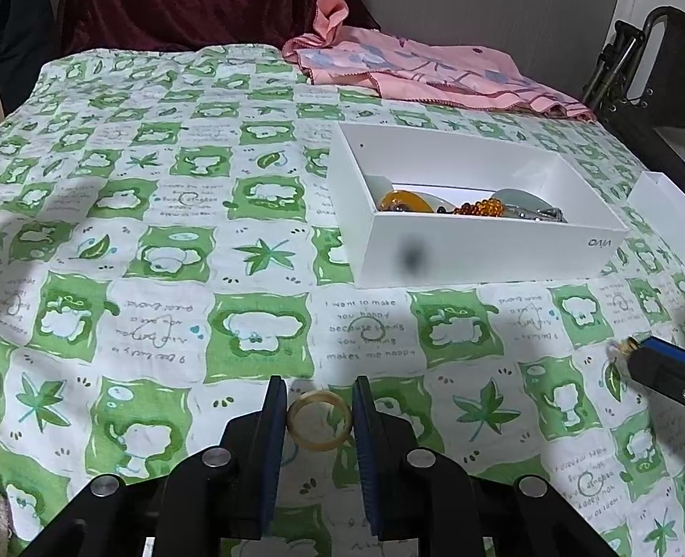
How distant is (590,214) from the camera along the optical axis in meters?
0.22

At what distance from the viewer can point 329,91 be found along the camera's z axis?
0.36m

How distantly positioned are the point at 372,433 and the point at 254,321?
8.5 centimetres

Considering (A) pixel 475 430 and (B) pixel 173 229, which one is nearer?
(A) pixel 475 430

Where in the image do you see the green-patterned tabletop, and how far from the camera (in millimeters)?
(258, 259), 183 millimeters

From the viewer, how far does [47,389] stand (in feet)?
0.37

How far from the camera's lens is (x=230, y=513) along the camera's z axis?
6.2 centimetres

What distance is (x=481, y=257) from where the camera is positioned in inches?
7.15

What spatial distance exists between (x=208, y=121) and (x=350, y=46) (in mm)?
287

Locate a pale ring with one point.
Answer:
[320,421]

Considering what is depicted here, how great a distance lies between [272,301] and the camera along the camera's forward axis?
0.548 feet

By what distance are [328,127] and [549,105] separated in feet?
1.23

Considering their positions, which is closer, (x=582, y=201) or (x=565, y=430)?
(x=565, y=430)

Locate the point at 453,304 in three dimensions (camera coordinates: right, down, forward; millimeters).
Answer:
(57, 13, 184)

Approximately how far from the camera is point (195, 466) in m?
0.07

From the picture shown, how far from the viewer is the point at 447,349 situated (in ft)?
0.54

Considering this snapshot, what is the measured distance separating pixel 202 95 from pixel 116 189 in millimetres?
179

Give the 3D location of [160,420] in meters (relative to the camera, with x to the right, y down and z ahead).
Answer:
(-0.068, 0.053, 0.120)
